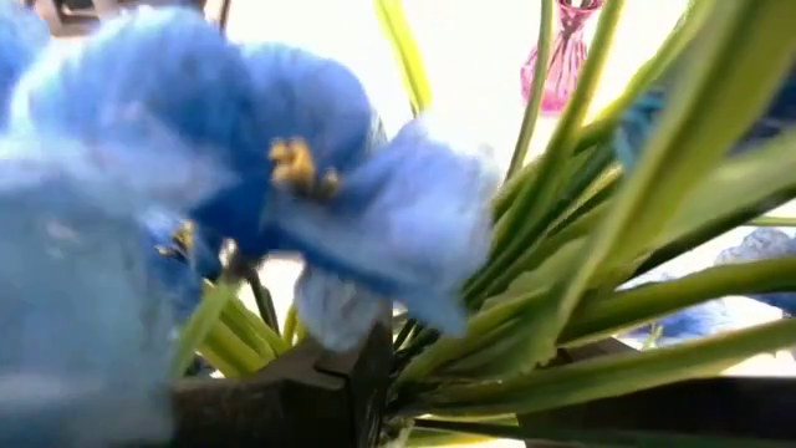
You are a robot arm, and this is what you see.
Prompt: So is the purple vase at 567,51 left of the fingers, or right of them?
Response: right

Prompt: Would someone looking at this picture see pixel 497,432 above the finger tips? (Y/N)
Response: N

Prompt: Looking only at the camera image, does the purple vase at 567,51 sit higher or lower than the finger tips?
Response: higher

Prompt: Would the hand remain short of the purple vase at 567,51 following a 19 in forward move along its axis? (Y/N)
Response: N

